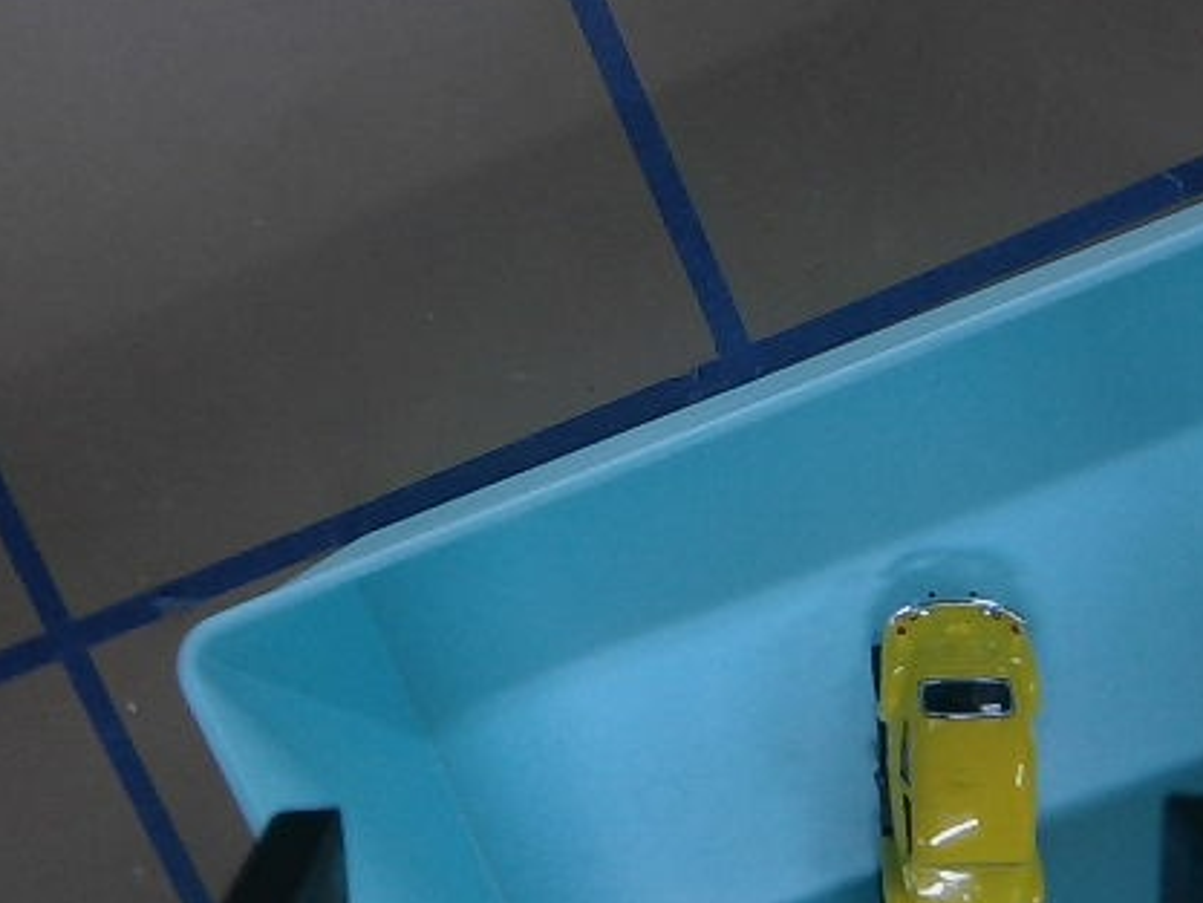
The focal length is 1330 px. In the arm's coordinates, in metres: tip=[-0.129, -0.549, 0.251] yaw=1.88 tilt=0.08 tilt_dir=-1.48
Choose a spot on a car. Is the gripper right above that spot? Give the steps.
Car: at (950, 662)
Going straight down, the gripper lands at: (751, 482)
Gap right in the picture: about 0.055 m
Gap up in the picture: about -0.047 m
Picture right, in the arm's axes = (cos(yaw), sin(yaw)) = (cos(1.88), sin(1.88)) = (-0.304, 0.953)
Picture up, in the arm's axes = (-sin(yaw), cos(yaw)) = (-0.953, -0.304)
Move = gap right * picture right + gap up * picture up = 0.055 * (-0.304, 0.953) + (-0.047) * (-0.953, -0.304) = (0.028, 0.067) m
New position = tip + move = (-0.129, -0.549) + (0.028, 0.067) = (-0.101, -0.482) m
Distance to move = sqrt(0.028^2 + 0.067^2) = 0.073 m
Lined up (within 0.02 m)? 0.073 >= 0.02, so no
